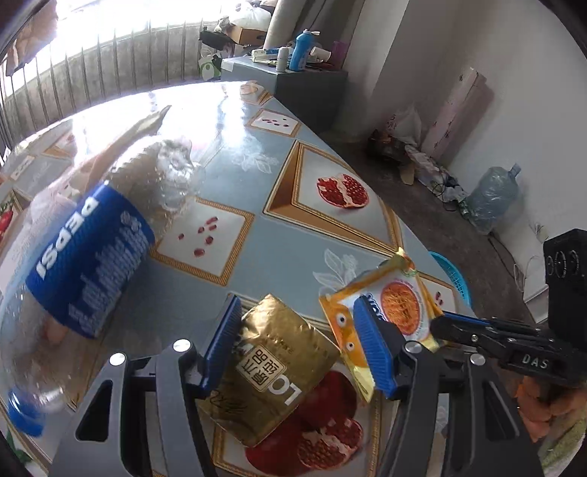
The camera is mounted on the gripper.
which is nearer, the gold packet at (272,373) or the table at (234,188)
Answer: The gold packet
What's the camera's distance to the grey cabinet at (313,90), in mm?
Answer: About 903mm
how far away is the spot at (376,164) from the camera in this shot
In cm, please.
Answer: About 116.2cm
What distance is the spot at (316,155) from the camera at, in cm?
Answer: About 26.2cm
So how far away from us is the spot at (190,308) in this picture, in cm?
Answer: About 13.5cm
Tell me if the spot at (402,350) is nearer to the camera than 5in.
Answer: Yes
